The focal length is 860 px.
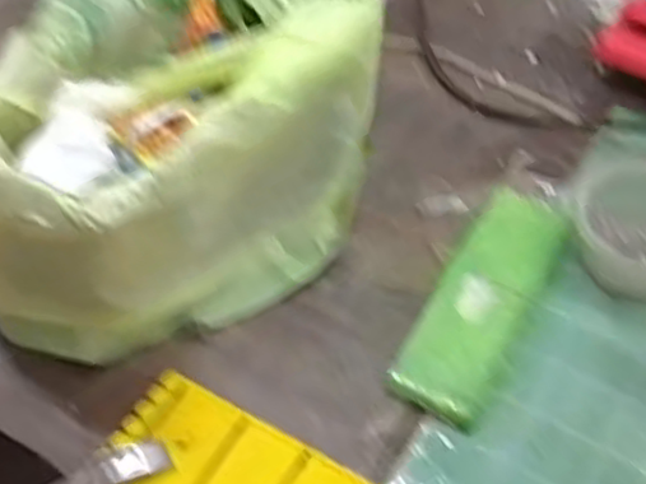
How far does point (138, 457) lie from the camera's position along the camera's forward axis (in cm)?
46.9

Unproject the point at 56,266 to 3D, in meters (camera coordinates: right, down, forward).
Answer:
(-0.142, 0.013, 0.467)

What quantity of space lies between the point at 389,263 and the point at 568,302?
0.401ft

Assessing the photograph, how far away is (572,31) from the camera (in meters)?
0.741

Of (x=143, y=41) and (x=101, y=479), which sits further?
(x=143, y=41)

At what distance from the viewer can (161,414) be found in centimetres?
49.3

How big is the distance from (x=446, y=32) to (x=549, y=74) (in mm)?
98

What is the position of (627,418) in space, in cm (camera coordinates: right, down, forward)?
(18.1, 10.5, 50.8)

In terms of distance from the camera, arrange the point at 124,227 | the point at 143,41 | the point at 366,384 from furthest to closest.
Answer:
the point at 143,41 > the point at 366,384 > the point at 124,227

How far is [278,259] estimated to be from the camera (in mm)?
573

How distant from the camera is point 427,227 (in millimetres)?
596

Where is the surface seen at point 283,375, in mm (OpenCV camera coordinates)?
(-24, 82, 532)

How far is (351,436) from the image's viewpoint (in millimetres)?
503

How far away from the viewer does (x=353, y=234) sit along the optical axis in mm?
595

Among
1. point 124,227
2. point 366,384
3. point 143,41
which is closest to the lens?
point 124,227

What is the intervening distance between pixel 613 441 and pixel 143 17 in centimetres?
40.8

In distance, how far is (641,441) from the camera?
19.60 inches

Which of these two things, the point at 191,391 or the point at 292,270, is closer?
the point at 191,391

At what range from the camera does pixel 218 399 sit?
0.500 m

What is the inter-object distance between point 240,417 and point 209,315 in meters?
0.082

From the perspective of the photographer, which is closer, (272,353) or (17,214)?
(17,214)

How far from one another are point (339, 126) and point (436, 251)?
0.108 m

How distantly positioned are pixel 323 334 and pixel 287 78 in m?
0.163
